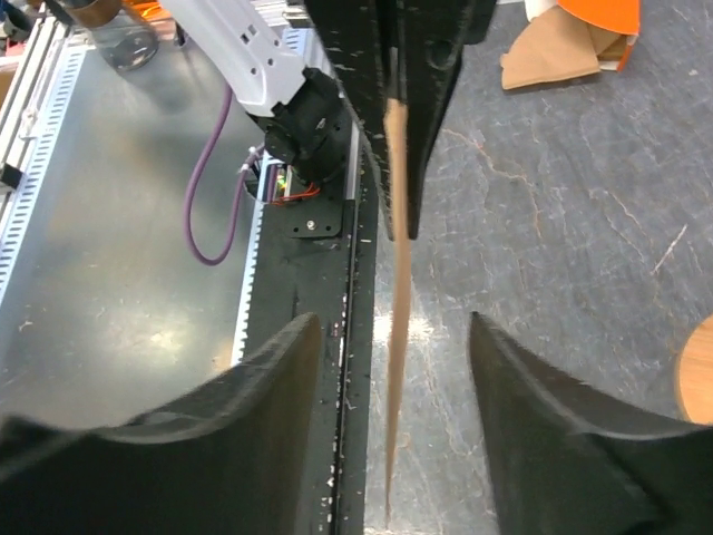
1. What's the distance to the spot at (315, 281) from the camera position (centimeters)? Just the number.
55.7
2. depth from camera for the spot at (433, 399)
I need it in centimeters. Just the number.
47.8
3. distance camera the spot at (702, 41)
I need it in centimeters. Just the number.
53.9
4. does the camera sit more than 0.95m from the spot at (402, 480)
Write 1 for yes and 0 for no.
0
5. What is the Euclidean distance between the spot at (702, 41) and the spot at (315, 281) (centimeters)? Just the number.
54.6
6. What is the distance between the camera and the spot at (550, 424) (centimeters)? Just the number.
6.8
